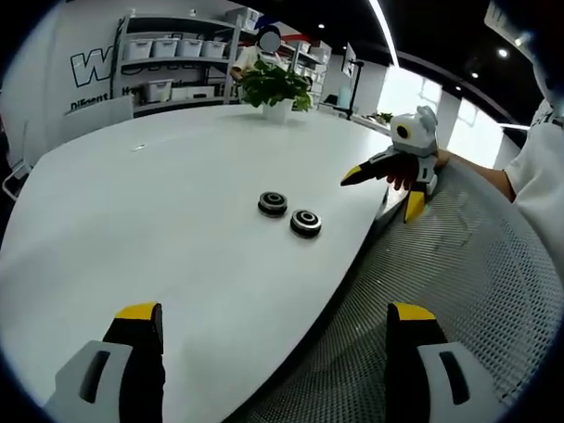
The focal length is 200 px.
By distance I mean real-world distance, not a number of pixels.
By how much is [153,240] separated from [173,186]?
12.8cm

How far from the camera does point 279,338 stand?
0.479 ft

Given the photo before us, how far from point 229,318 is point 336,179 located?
37.3 centimetres

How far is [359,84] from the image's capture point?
4.58 meters

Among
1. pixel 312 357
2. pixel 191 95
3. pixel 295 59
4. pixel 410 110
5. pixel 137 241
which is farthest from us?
pixel 410 110

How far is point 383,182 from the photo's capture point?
0.50 meters

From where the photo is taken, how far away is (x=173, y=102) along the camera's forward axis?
5.825 feet

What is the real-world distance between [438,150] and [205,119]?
2.805 ft

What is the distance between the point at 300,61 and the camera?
349.7 centimetres

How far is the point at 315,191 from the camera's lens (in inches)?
14.49

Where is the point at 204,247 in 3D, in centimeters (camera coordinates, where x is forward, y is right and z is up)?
(21.3, -9.0, -4.1)

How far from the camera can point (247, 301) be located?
0.17m

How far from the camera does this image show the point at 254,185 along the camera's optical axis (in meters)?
0.35

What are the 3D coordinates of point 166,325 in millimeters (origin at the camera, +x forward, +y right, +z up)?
(129, -102, -99)

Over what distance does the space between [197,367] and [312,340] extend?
10.9 cm

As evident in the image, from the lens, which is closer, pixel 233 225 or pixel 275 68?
pixel 233 225

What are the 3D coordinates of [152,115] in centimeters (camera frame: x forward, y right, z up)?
(81.4, -71.1, 53.5)

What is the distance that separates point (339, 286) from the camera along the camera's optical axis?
0.21 metres

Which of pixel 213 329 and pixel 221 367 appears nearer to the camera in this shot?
pixel 221 367

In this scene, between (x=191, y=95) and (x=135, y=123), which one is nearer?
(x=135, y=123)

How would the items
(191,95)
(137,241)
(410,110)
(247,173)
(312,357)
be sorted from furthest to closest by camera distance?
(410,110)
(191,95)
(247,173)
(137,241)
(312,357)

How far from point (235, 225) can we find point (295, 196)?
130 mm

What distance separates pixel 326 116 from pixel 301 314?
68.08 inches
